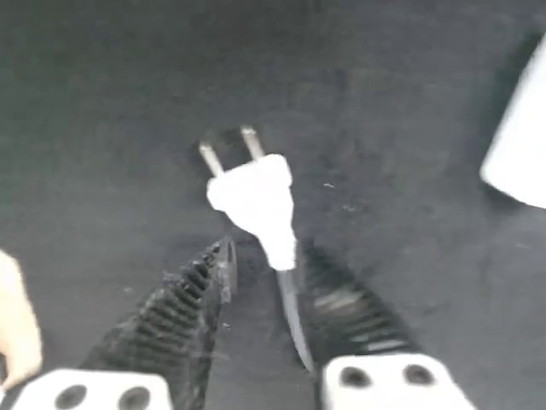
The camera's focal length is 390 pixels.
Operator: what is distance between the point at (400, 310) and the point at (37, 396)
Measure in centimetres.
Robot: 13.0cm
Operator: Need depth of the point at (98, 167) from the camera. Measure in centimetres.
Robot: 11.9cm
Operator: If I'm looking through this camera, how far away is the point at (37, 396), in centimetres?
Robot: 6.9cm
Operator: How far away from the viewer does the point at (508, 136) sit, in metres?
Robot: 0.110m
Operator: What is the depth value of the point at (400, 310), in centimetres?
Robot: 15.8cm
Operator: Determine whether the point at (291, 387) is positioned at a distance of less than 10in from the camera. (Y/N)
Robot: Y
